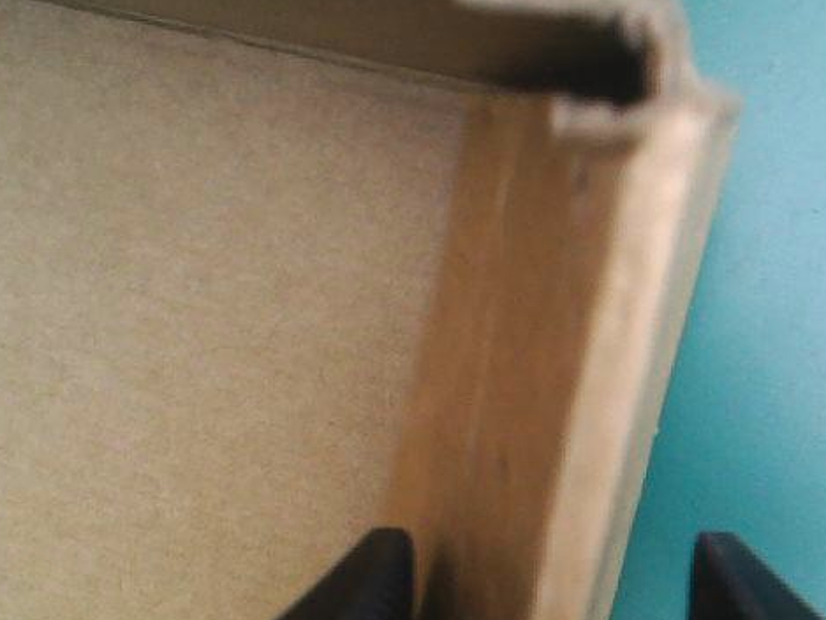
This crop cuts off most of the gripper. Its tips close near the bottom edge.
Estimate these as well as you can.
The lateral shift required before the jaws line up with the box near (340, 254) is 5 cm to the left.
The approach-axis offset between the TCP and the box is 9 cm.
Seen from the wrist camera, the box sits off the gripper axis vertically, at 3 cm up.
